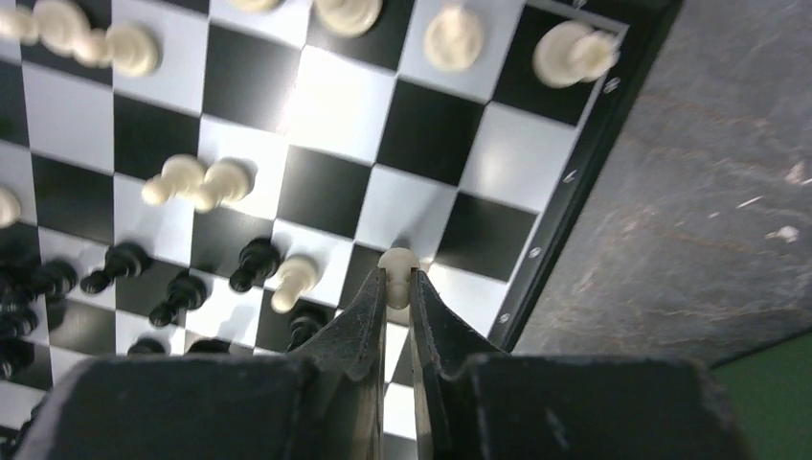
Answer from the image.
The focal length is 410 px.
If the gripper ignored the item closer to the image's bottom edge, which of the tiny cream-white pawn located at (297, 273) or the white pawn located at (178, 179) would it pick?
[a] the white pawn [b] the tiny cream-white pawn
[a] the white pawn
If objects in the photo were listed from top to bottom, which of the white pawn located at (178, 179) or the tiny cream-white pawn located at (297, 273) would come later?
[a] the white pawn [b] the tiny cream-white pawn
[b] the tiny cream-white pawn
